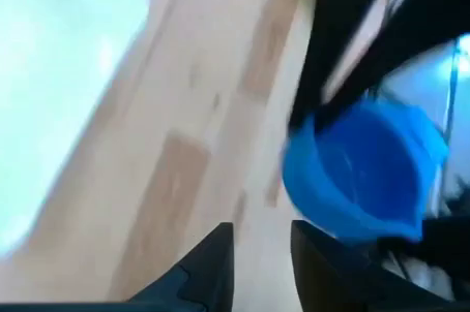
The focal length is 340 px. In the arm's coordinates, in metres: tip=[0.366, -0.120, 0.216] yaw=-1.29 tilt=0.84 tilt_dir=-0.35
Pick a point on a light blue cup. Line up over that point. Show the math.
Light blue cup: pixel (359, 167)
Going straight down, the gripper lands at: (107, 262)
Gap right in the image ≈ 0.072 m
Gap up in the image ≈ 0.040 m
Image right, in the arm's axes = (cos(yaw), sin(yaw)) = (cos(-1.29), sin(-1.29)) = (0.277, -0.961)
Image up, in the arm's axes = (-sin(yaw), cos(yaw)) = (0.961, 0.277)
Move = gap right × image right + gap up × image up = 0.072 × (0.277, -0.961) + 0.040 × (0.961, 0.277) = (0.058, -0.058) m
Goal = tip + move = (0.366, -0.120) + (0.058, -0.058) = (0.424, -0.178) m
Distance to move = √(0.058² + (-0.058)²) = 0.082 m
Already lined up (within 0.02 m)? 0.082 ≥ 0.02, so no
